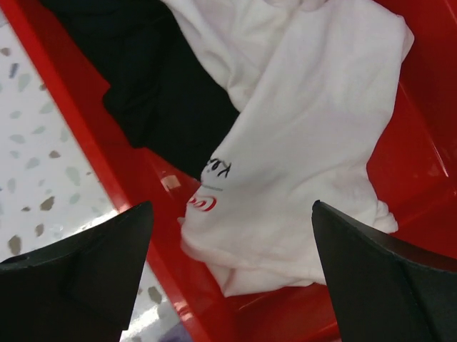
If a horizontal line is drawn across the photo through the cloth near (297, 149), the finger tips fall below it.
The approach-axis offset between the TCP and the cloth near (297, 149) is 0.067 metres.
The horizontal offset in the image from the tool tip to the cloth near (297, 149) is 0.048 metres to the right.
